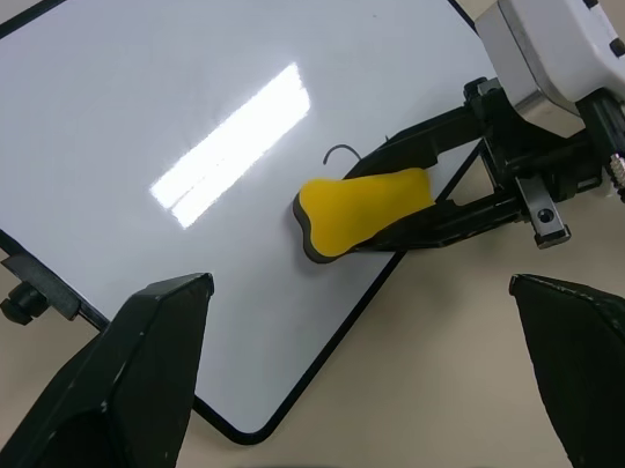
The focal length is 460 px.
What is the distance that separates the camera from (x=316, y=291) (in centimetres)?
21.0

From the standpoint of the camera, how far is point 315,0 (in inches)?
9.58

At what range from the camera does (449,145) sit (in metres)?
0.21

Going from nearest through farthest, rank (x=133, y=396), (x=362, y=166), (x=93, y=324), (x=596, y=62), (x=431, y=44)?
(x=133, y=396) → (x=596, y=62) → (x=93, y=324) → (x=362, y=166) → (x=431, y=44)

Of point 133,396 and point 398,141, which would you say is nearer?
point 133,396

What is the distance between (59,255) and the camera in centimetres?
17.4

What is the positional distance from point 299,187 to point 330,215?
0.03 meters

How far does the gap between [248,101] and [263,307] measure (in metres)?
0.10

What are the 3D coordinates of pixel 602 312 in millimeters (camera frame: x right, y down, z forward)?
(47, 13, 71)

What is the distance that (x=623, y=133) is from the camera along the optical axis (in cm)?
13.5

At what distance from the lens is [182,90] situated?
0.671 feet

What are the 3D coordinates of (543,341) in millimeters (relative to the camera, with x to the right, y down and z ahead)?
(46, 22, 90)

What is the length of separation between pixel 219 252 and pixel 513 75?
13.1cm

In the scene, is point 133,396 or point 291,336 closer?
point 133,396

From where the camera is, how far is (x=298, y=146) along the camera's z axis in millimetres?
219

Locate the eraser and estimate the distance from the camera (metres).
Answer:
(360, 210), 0.201 metres

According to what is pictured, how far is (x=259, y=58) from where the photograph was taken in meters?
0.22

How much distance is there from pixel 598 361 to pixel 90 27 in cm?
21.6
